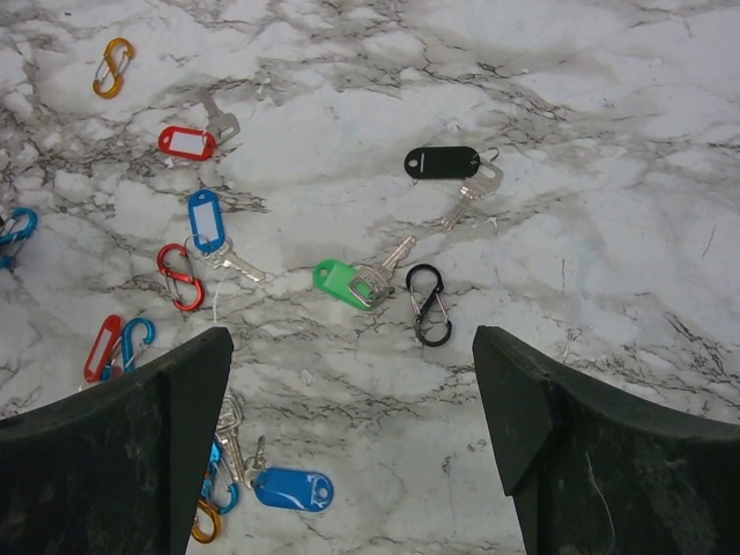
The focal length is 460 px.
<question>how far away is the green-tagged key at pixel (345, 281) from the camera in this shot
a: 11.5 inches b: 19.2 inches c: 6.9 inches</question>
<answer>a</answer>
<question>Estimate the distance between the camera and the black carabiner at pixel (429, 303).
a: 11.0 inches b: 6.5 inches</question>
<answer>a</answer>
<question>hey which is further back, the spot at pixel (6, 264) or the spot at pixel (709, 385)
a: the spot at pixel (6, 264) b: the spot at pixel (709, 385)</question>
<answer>a</answer>
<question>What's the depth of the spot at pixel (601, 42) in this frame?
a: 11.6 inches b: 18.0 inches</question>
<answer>a</answer>
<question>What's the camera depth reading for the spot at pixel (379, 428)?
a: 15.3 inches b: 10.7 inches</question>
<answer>b</answer>
